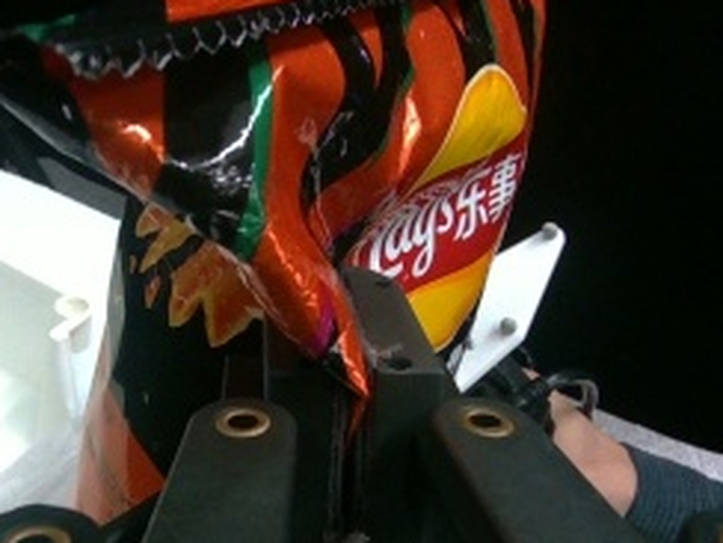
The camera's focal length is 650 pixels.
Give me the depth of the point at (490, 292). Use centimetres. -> 28 cm
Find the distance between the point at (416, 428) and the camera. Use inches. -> 3 in
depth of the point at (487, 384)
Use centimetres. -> 28 cm
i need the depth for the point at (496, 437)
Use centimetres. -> 7 cm
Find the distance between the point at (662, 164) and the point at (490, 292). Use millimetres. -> 750 mm
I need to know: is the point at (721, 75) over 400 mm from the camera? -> yes
